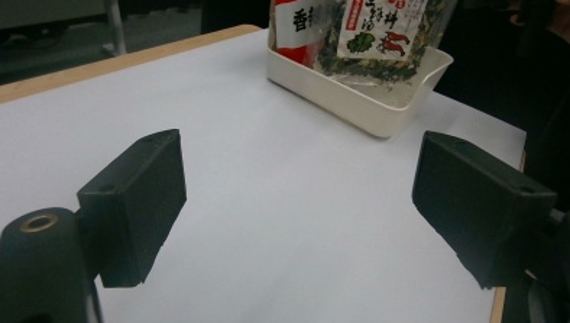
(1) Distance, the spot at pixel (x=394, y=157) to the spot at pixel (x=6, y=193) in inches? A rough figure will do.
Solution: Looks like 16 inches.
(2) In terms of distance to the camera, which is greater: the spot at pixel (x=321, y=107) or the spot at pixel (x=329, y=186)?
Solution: I think the spot at pixel (x=321, y=107).
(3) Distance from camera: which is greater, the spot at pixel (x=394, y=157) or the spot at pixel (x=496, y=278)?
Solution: The spot at pixel (x=394, y=157) is more distant.
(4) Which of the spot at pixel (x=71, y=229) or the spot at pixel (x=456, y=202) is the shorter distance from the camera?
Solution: The spot at pixel (x=71, y=229) sits closer.
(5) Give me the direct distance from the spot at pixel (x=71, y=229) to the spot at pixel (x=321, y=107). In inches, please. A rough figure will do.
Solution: Looks like 16 inches.
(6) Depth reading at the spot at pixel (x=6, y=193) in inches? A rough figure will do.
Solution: Maybe 10 inches.
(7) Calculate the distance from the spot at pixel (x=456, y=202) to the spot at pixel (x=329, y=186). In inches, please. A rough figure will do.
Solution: ~10 inches
